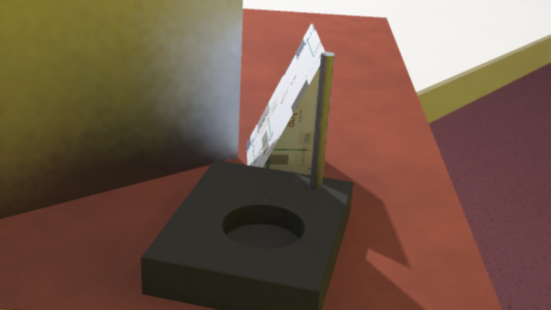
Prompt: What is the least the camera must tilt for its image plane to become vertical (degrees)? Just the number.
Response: 26

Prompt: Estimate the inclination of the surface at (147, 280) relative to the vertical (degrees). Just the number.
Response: 0

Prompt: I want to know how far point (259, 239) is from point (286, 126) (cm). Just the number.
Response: 5.9

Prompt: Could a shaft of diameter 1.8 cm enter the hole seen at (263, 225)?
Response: yes

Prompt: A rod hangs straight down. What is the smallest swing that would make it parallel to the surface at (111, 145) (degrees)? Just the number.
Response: 0

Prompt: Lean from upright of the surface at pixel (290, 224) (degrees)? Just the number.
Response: 0

